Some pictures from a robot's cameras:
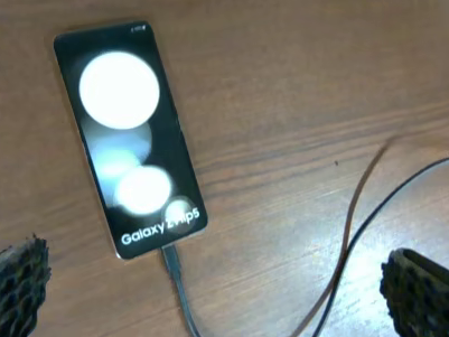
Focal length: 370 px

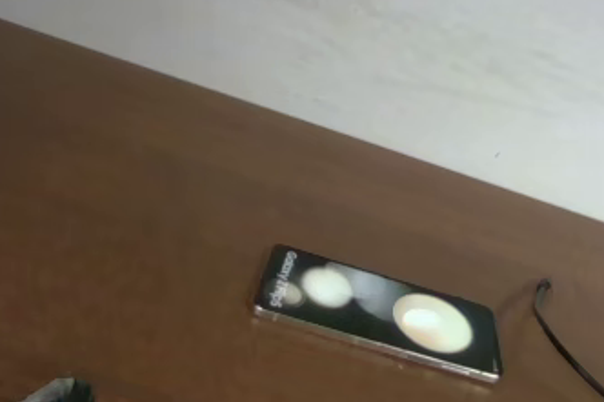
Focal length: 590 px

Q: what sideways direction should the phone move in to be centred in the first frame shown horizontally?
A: Right
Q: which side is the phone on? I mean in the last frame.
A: Right
